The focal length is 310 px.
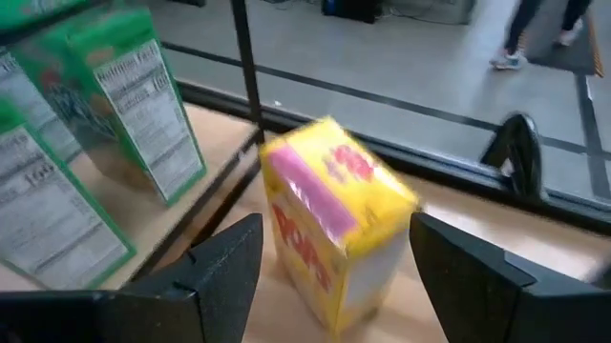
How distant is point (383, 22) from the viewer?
2.507 m

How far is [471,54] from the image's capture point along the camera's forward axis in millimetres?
2166

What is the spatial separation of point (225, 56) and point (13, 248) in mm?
2201

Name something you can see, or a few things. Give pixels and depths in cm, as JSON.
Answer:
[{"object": "box", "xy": [328, 219], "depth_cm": 12.9}]

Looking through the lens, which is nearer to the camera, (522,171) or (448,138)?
(522,171)

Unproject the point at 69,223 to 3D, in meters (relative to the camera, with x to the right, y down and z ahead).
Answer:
(-0.117, 0.025, 0.148)

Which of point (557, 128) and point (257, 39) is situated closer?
point (557, 128)

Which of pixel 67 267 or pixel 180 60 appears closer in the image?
pixel 67 267

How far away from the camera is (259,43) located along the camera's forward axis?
2.298 meters

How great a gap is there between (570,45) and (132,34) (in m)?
2.893

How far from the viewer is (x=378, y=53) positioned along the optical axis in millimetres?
2177

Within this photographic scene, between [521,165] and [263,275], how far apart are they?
0.233 m

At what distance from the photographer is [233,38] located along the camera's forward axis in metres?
2.285

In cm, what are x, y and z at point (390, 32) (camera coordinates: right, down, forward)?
(62.1, -108.4, 238.2)

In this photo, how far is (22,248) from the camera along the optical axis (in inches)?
5.28

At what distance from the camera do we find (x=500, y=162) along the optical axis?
29.0cm

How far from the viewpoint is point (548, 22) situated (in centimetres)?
237.1

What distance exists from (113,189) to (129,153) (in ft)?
0.216
